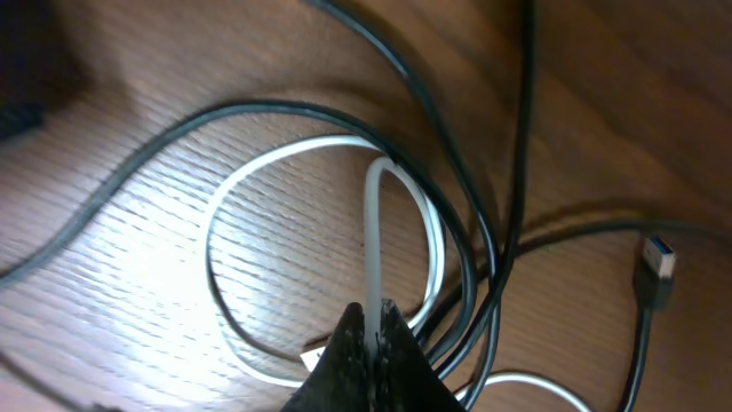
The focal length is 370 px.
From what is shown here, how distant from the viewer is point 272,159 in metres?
0.130

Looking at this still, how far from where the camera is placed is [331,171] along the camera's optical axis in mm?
133

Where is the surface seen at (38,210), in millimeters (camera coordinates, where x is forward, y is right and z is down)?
(127, -112, 2)

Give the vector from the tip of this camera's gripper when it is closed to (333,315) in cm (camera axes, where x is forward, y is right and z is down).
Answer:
(5.4, -1.2, 0.9)

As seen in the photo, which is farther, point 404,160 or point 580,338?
point 580,338

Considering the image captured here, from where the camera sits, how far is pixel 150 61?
11.8cm

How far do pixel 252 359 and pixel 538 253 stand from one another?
124 mm

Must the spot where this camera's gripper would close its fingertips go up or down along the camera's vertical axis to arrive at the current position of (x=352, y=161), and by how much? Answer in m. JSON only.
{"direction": "up", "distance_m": 0.050}

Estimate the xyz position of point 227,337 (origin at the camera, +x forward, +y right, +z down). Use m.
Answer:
(0.147, -0.054, 0.053)

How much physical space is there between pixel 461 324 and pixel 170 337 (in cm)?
11.5

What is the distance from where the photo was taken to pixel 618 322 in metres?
0.163

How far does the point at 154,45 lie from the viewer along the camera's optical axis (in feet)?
0.384

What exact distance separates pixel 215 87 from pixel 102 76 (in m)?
0.035

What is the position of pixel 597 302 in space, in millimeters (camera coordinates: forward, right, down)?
(159, 101, 42)

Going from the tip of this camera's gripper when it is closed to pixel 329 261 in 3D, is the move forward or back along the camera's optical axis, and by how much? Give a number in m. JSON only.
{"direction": "forward", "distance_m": 0.047}

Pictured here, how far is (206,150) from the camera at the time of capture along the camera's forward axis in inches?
5.01

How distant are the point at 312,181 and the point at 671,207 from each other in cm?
14.5

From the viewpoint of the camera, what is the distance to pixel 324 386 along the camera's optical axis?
0.058 m

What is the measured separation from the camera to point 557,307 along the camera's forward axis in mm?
157

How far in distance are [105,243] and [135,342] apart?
42 millimetres

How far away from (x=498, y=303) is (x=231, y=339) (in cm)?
10.9

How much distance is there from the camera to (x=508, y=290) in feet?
0.502

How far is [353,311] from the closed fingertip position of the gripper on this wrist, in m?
0.011

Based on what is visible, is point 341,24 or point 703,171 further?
point 703,171

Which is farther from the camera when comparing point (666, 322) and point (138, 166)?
point (666, 322)
